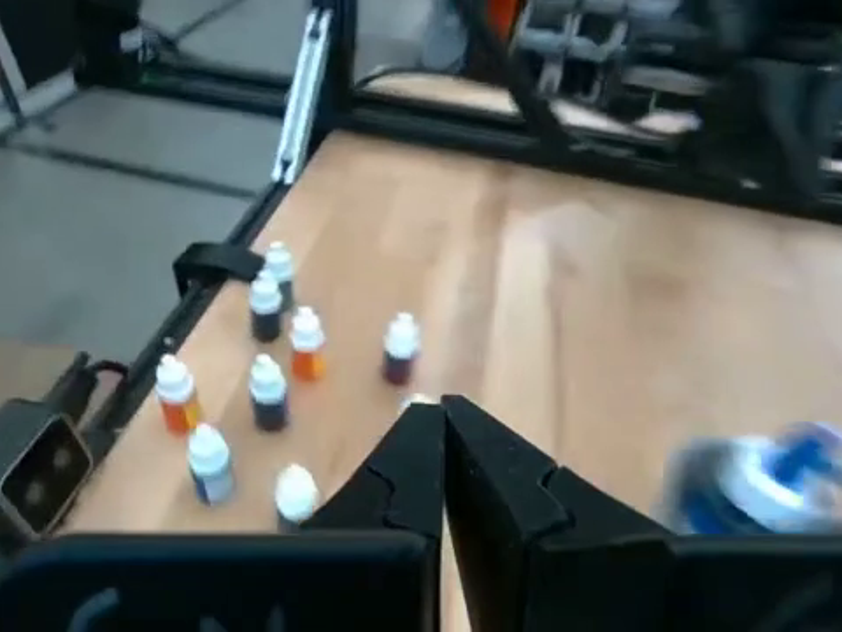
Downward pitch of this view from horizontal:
43°
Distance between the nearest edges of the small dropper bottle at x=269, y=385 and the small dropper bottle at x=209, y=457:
33 mm
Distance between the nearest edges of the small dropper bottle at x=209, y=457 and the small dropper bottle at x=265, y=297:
96 mm
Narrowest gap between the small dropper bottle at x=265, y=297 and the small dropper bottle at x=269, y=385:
56 mm
